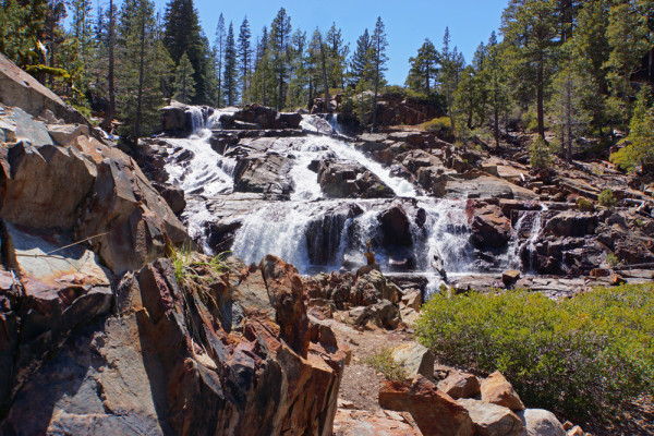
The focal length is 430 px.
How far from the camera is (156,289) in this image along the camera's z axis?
3627 mm

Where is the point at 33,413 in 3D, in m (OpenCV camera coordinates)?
(-1.77, 1.18, 2.57)

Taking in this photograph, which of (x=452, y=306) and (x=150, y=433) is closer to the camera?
(x=150, y=433)

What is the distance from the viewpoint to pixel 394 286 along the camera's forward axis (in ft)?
53.5

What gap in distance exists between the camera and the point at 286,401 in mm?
4164

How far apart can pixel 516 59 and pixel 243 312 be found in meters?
44.4

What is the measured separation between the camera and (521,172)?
106ft

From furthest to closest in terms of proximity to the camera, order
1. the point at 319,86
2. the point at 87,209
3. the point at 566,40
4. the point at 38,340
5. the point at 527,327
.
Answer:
the point at 319,86 > the point at 566,40 > the point at 527,327 > the point at 87,209 > the point at 38,340

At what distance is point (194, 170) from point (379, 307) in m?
26.0

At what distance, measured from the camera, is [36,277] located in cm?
301

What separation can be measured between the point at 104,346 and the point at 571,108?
39404 millimetres

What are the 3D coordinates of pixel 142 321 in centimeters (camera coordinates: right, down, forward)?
(-150, 84, 348)

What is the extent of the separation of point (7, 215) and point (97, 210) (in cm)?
78

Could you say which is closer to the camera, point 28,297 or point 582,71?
point 28,297

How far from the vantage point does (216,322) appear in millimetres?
4152

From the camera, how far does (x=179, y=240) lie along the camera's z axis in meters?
5.89

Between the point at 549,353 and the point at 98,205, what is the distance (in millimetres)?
7878

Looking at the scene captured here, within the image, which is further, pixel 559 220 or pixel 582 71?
pixel 582 71

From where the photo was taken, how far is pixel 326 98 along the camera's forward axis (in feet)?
173

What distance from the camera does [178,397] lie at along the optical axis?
10.6ft

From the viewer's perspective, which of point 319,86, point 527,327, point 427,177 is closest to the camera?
point 527,327

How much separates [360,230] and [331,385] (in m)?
18.1

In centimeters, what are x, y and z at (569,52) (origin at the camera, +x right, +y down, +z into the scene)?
(2317, -1578, 4088)
